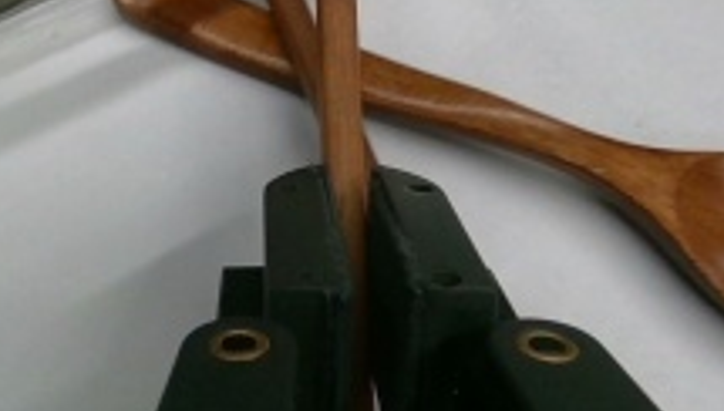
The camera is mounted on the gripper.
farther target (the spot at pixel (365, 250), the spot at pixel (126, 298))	The spot at pixel (126, 298).
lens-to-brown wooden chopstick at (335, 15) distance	4.4 inches.
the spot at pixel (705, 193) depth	5.6 inches.
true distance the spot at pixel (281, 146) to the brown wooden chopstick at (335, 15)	1.6 inches.
